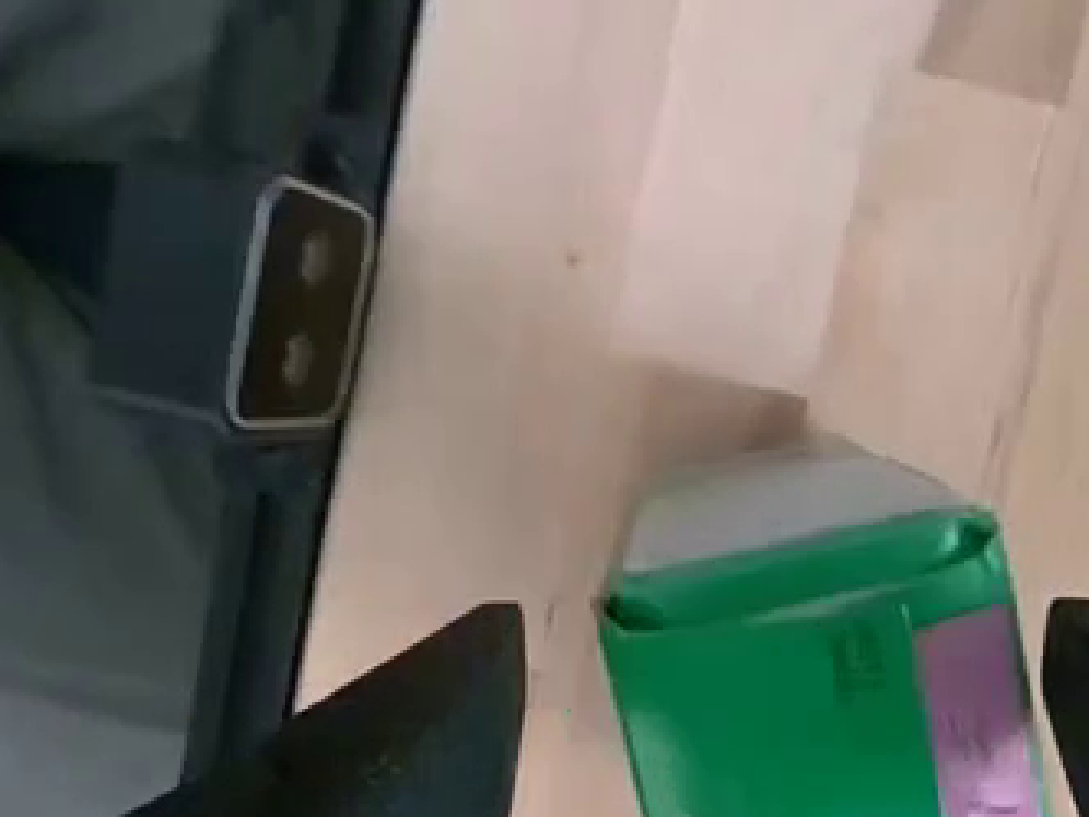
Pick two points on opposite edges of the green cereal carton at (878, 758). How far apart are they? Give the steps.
Physical span ~ 3.9 cm
Opposite edges: (643, 800), (1031, 731)
Apparent span = sqrt((1031 - 643)**2 + (800 - 731)**2) = 394 px
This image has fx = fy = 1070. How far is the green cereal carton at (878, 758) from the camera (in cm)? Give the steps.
Depth = focal length * physical span / apparent span = 1070 * 3.9 / 394 = 10.6 cm
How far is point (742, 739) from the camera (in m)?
0.11
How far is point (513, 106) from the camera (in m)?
0.22
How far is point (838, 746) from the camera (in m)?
0.10
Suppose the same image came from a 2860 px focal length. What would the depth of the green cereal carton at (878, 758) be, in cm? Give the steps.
Depth = focal length * physical span / apparent span = 2860 * 3.9 / 394 = 28.3 cm
